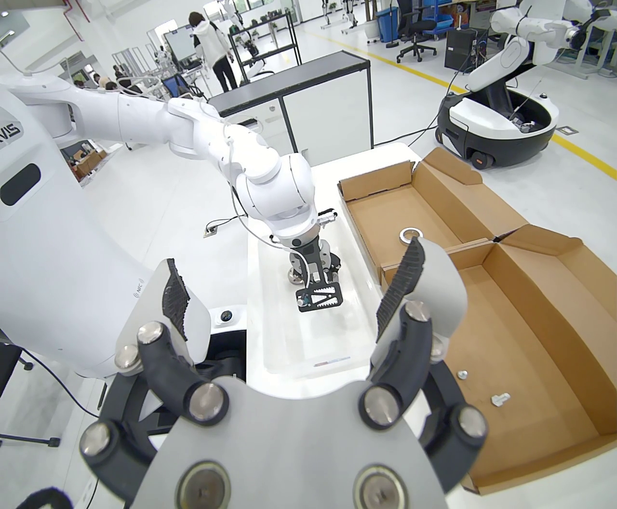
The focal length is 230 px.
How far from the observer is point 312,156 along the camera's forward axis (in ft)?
3.666

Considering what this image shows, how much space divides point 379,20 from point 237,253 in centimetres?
476.1

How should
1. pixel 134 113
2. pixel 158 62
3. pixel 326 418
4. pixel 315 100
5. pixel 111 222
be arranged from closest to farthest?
pixel 326 418, pixel 134 113, pixel 315 100, pixel 111 222, pixel 158 62

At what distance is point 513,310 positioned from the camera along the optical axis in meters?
0.381

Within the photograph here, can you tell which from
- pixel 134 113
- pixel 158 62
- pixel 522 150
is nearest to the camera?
pixel 134 113

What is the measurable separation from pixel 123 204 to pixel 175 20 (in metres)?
4.410

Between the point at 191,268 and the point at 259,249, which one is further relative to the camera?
the point at 191,268

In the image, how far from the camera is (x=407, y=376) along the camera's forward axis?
0.064 meters

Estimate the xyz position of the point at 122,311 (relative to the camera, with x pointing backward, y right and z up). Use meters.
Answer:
(-0.383, -0.297, -0.112)

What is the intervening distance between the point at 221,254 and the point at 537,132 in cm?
223.9

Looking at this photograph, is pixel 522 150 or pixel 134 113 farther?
pixel 522 150

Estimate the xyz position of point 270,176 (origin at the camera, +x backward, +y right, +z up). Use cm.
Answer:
(-30.7, -3.8, 9.0)

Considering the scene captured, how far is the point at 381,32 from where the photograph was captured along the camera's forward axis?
3865mm

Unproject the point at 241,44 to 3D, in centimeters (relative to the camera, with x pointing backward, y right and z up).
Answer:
(-330.3, -84.0, 295.5)

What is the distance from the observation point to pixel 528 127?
1.355 m

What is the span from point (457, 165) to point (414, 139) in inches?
64.67

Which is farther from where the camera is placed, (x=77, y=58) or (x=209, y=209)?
(x=77, y=58)

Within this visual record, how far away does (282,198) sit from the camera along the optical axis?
0.320 m

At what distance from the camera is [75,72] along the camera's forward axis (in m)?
4.244

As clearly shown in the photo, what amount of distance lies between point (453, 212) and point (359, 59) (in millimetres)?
763

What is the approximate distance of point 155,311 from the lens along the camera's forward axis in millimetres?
86

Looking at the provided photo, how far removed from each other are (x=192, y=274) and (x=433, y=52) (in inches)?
184.33

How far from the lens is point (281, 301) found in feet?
1.717
